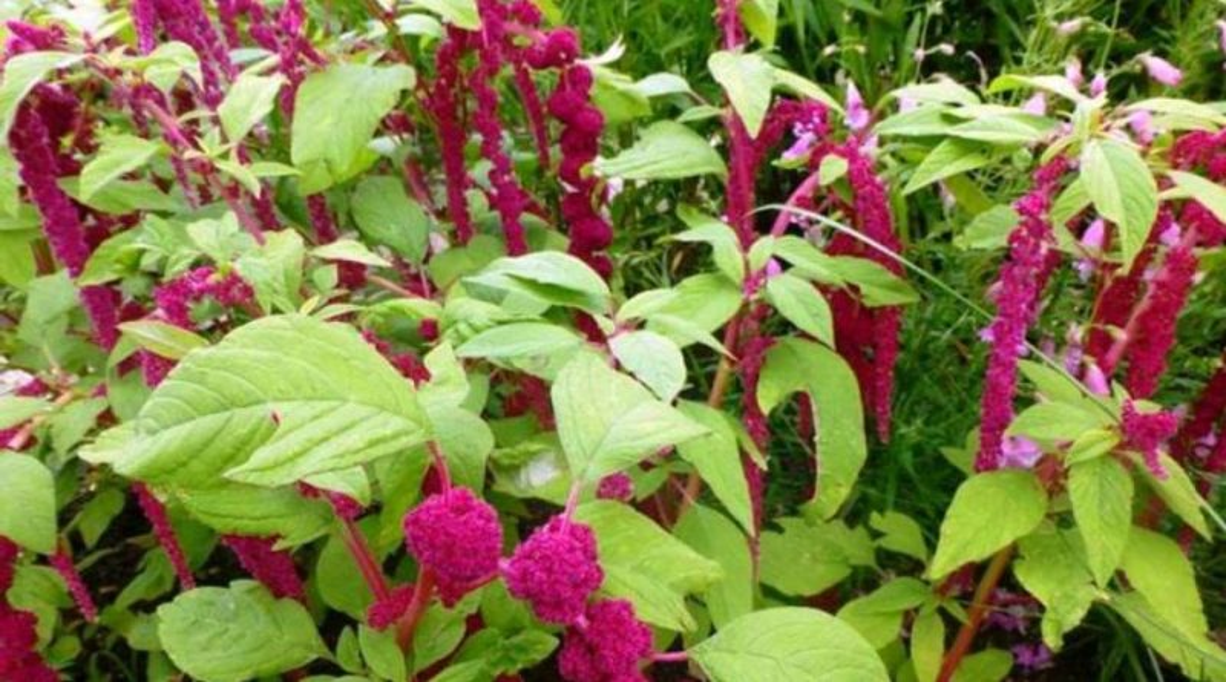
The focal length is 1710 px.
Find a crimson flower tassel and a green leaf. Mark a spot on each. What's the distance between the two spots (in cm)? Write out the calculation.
Crimson flower tassel: pixel (1015, 308), depth: about 102.1 cm
Green leaf: pixel (275, 409), depth: about 78.1 cm
Offset across the image: about 39.9 cm
Depth offset = 102.1 - 78.1 = 24.0 cm
Distance = sqrt(offset across the image^2 + depth offset^2) = sqrt(39.9^2 + 24.0^2) = 46.6 cm
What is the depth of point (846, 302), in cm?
118.7
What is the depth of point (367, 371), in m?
0.80
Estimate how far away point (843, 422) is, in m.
1.09
